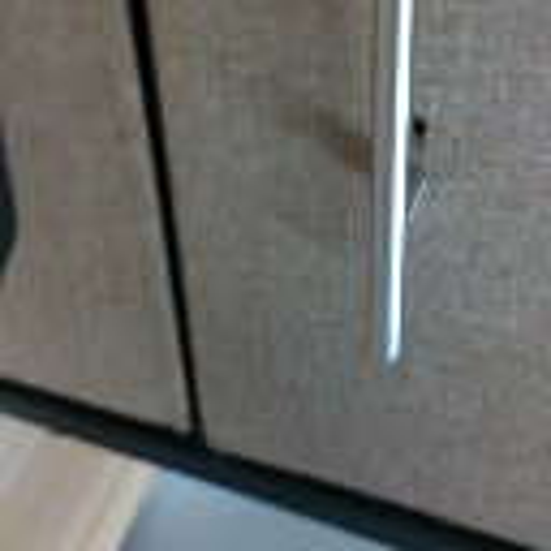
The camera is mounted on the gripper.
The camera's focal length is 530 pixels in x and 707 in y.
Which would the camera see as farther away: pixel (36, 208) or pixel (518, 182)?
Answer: Pixel (36, 208).
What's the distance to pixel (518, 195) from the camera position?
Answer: 177 mm.
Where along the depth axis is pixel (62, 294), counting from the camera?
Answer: 276 mm.
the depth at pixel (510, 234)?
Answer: 183 mm.
